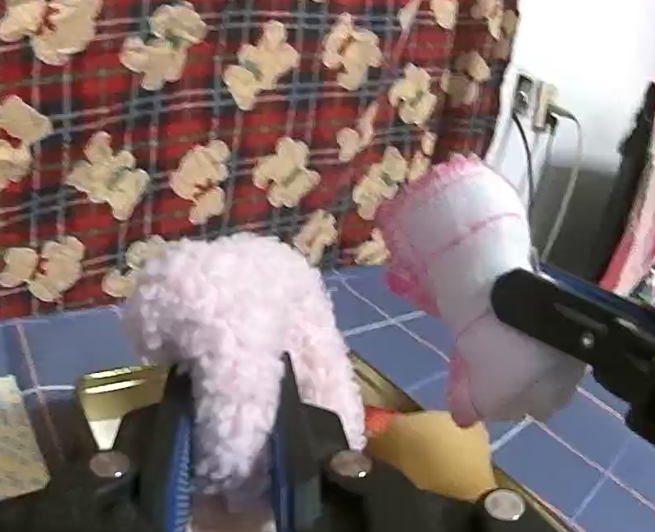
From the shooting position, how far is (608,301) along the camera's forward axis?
0.535ft

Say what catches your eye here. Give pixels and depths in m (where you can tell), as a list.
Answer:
- fluffy pink sock [238,330]: 0.099 m
- gold tray [557,525]

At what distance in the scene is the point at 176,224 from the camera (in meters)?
0.446

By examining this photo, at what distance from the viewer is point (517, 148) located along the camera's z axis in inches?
31.81

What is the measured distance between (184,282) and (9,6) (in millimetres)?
291

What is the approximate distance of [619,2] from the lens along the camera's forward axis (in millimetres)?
917

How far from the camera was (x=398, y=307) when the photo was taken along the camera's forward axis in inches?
22.12

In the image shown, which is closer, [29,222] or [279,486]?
[279,486]

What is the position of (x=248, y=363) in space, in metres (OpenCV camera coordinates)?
(-0.015, 0.019, 0.096)

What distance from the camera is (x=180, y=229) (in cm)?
45.1

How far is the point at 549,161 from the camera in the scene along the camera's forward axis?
0.869m

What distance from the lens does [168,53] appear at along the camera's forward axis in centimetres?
35.8

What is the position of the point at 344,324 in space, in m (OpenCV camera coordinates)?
(0.018, 0.058, 0.504)

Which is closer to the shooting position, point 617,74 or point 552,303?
point 552,303

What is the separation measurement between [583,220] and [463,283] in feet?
3.566

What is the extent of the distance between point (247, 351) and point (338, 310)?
43.1 centimetres

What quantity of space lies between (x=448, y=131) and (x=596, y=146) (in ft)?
2.037

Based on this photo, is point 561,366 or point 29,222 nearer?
point 561,366
